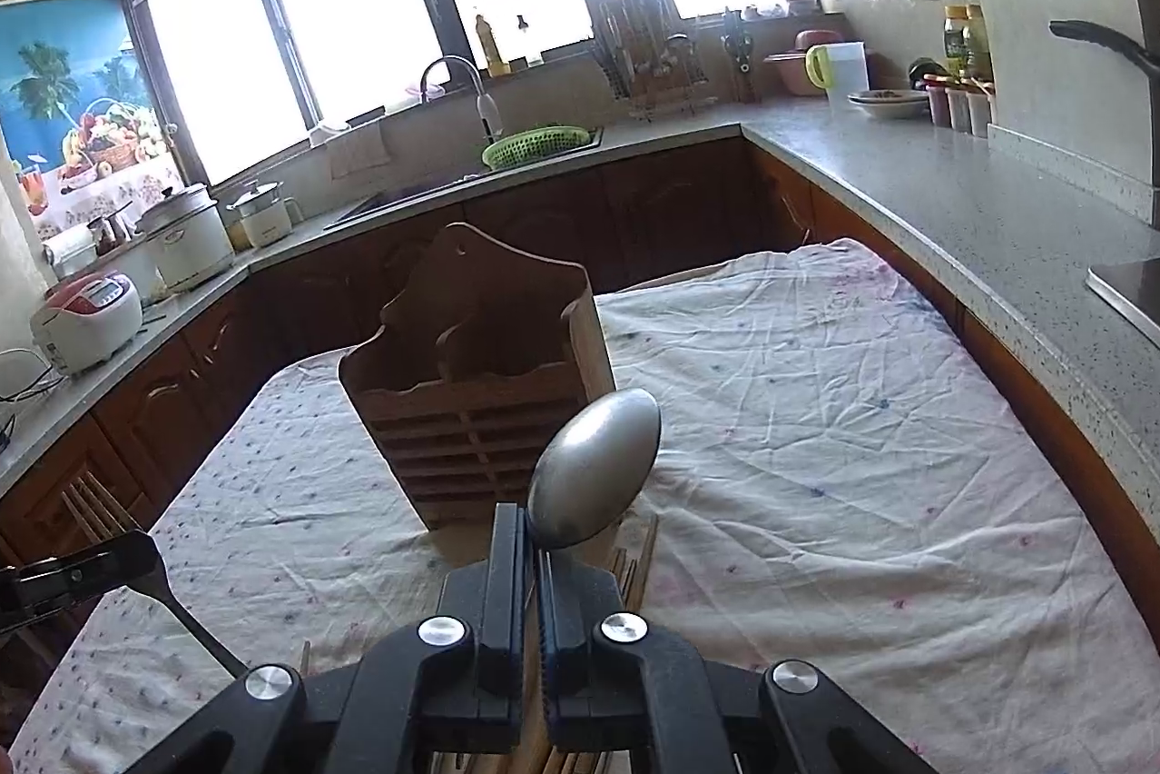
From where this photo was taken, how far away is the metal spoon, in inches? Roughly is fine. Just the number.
4

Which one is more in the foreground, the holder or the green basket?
holder

